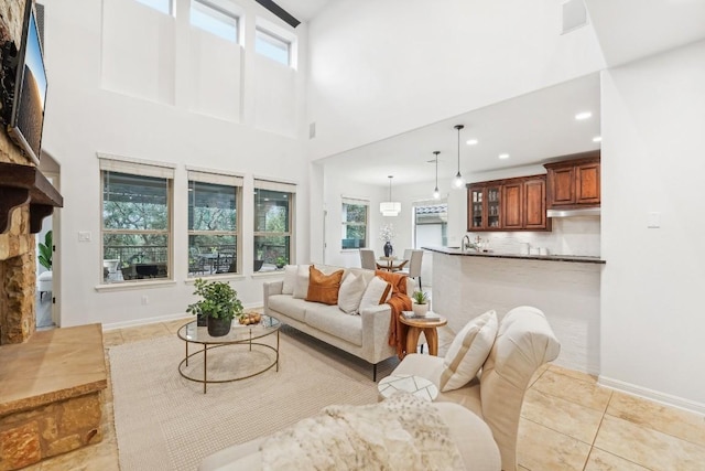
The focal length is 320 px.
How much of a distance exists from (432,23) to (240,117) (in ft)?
10.9

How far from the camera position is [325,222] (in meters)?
8.23

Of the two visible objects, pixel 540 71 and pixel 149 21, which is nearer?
pixel 540 71

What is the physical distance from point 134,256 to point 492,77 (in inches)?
206

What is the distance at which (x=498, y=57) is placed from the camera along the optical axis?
3.46 meters

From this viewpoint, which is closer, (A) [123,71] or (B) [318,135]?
(A) [123,71]

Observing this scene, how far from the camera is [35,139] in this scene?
8.11ft

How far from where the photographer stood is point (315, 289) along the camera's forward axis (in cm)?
383

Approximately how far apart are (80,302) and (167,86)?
128 inches

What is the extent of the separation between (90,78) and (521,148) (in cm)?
624

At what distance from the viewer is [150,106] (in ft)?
15.3

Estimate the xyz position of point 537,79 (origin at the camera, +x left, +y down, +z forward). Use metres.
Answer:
(-1.81, -1.52, 3.18)

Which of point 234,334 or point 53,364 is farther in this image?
point 234,334

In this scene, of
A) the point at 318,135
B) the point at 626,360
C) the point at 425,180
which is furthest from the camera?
the point at 425,180

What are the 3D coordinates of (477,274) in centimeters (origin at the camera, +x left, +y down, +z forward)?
(-154, 48, 400)

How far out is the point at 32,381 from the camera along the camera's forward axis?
201cm

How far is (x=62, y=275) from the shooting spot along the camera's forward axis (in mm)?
4055

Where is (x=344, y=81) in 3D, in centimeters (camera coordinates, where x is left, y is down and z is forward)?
(14, -263, 552)

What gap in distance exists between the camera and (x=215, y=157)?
523 centimetres

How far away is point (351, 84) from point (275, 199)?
7.95ft

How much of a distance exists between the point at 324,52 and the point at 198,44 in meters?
2.14

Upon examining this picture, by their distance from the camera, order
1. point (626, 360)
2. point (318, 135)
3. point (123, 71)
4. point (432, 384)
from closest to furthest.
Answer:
point (432, 384) → point (626, 360) → point (123, 71) → point (318, 135)

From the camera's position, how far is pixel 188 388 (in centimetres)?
271
